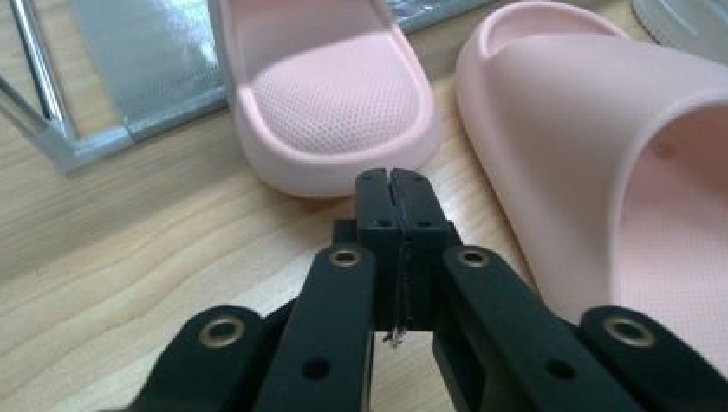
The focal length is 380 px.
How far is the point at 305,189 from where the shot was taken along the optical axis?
146 millimetres

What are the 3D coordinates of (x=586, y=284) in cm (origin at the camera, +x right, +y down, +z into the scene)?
(8.0, 2.8, 13.5)

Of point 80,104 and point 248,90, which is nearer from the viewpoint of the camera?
point 248,90

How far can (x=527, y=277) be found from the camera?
0.543 feet

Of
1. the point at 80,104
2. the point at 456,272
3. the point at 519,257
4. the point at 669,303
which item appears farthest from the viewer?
the point at 80,104

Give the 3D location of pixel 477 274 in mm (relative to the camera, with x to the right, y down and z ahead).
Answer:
(21, 13, 70)

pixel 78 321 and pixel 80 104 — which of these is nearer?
pixel 78 321

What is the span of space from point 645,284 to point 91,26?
1.050 feet

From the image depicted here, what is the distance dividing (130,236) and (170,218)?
18 mm

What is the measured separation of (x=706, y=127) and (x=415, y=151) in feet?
0.409

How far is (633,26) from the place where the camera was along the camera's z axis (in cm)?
26.0

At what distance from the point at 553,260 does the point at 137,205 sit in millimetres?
183

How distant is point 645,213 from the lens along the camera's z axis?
0.161 meters

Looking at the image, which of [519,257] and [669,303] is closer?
[669,303]

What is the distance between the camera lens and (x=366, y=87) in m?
0.151

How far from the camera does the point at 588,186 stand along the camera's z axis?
0.127 meters

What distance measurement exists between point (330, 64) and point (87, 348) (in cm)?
14.8

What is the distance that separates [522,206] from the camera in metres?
0.161

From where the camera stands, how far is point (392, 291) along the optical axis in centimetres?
8.2

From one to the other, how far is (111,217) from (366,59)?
135mm

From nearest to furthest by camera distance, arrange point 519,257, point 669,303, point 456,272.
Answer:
point 456,272 → point 669,303 → point 519,257

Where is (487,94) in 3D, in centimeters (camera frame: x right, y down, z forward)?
(5.8, -5.3, 17.6)

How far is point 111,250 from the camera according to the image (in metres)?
0.163
